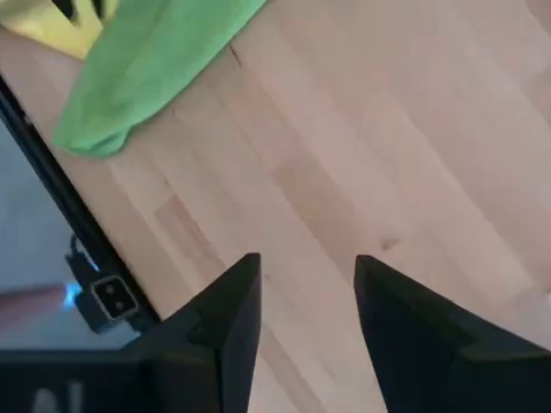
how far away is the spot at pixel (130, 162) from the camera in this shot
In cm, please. 40.9 cm.
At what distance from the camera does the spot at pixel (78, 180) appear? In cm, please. 42.2 cm.
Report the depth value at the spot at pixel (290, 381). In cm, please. 37.6 cm.
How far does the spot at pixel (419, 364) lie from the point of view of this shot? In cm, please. 7.4 cm.
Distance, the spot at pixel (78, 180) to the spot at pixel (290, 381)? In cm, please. 31.8 cm.
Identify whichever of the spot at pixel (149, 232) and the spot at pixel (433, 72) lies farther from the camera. The spot at pixel (149, 232).
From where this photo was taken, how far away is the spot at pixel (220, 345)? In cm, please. 6.7 cm.
